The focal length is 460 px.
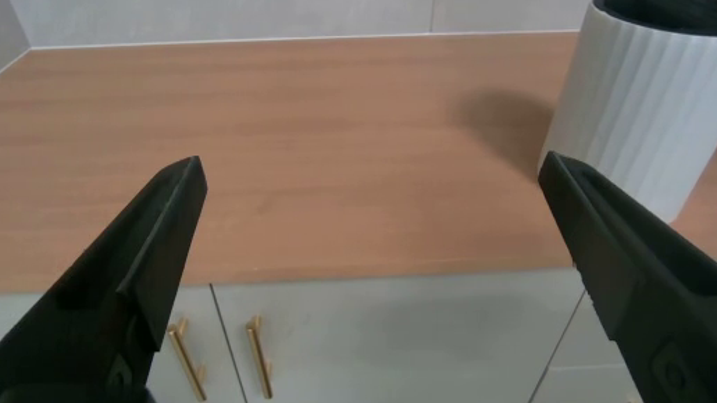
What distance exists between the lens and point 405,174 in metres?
0.539

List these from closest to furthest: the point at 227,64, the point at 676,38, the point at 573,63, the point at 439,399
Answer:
the point at 676,38 < the point at 573,63 < the point at 439,399 < the point at 227,64

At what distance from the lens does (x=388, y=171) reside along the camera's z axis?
0.544 metres

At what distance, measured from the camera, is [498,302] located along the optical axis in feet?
1.633

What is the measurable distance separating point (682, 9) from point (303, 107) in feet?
1.504

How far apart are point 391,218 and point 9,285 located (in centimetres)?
37.2

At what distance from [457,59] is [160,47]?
572 mm

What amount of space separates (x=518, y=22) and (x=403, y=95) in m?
0.384

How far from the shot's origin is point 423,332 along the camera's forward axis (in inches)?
20.92

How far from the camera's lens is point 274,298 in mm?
462

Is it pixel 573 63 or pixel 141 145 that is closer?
pixel 573 63

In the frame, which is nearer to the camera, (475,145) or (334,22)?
(475,145)

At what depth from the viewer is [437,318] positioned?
0.512 m

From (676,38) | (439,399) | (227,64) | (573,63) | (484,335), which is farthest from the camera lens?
(227,64)

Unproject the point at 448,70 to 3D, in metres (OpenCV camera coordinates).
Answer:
(0.152, -0.226, 0.778)

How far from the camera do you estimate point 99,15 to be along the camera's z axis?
0.833 metres

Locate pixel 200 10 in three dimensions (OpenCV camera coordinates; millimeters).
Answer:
(-304, -367, 844)

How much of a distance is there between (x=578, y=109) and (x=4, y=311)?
2.009 feet

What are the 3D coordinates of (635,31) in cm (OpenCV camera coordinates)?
(22.5, -13.9, 36.9)

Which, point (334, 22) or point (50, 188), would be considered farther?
point (334, 22)

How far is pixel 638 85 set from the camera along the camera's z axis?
387mm

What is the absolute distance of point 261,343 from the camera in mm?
526

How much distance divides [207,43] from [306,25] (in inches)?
7.90
